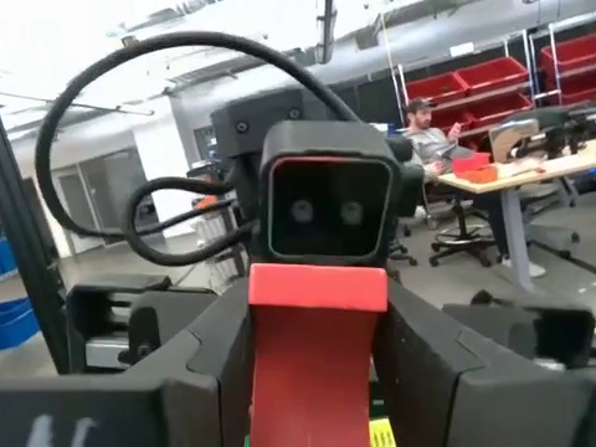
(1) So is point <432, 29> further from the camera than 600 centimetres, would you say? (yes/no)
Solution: No.
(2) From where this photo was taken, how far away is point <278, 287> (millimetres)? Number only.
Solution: 88
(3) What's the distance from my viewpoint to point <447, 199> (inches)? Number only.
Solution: 150.5
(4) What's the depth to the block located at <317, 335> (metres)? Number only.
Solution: 0.092
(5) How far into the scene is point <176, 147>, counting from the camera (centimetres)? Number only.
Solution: 477.4
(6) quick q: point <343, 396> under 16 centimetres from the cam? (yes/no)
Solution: Yes.
